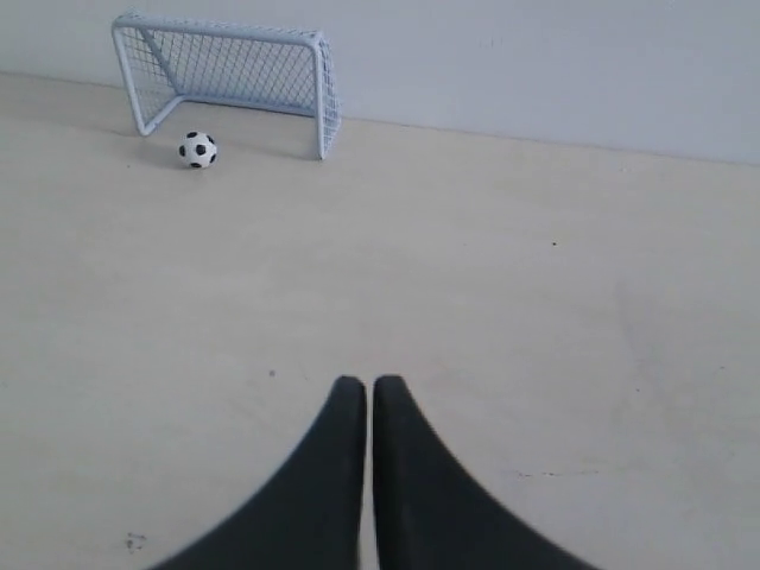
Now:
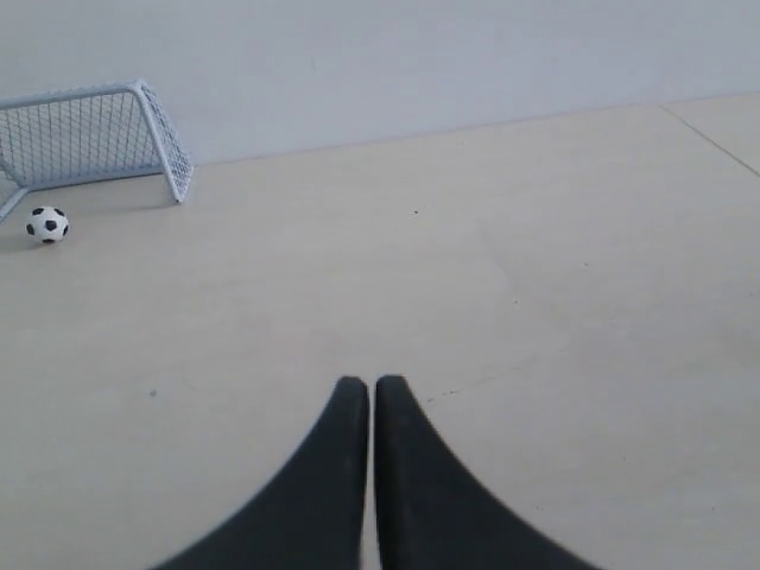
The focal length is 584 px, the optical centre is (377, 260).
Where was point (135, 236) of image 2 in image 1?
[275, 186]
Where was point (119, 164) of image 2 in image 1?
[272, 97]
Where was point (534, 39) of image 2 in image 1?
[741, 86]
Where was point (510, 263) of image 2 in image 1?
[640, 340]
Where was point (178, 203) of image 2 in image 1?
[321, 160]
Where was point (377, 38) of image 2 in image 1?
[568, 41]
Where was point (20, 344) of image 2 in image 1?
[160, 276]
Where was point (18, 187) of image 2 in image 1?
[175, 94]
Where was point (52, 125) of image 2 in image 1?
[225, 50]
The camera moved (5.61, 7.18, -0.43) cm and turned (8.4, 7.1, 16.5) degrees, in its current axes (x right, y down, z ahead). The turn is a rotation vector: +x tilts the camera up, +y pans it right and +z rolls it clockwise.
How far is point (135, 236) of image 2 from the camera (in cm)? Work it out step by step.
Same point in image 1: (275, 186)
Lens distortion: small
With the camera's turn undone = (275, 186) rotated by (-8.4, -7.1, -16.5) degrees = (195, 313)
Shift in y = 313 - 236 = 77 px
Pixels from centre = 313 - 260 = 53 px
Depth = (focal length * move down - pixels from centre * move ahead) / shift = (584 * 7.18 - 53 * (-0.43)) / 77 = (4193.12 - (-22.79)) / 77 = 4215.91 / 77 = 54.8 cm
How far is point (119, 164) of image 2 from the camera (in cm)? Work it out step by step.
Same point in image 1: (272, 97)
Lens distortion: small
With the camera's turn undone = (272, 97) rotated by (-8.4, -7.1, -16.5) degrees = (169, 228)
Shift in y = 228 - 164 = 64 px
Pixels from centre = 228 - 260 = -32 px
Depth = (focal length * move down - pixels from centre * move ahead) / shift = (584 * 7.18 - (-32) * (-0.43)) / 64 = (4193.12 - 13.76) / 64 = 4179.36 / 64 = 65.3 cm
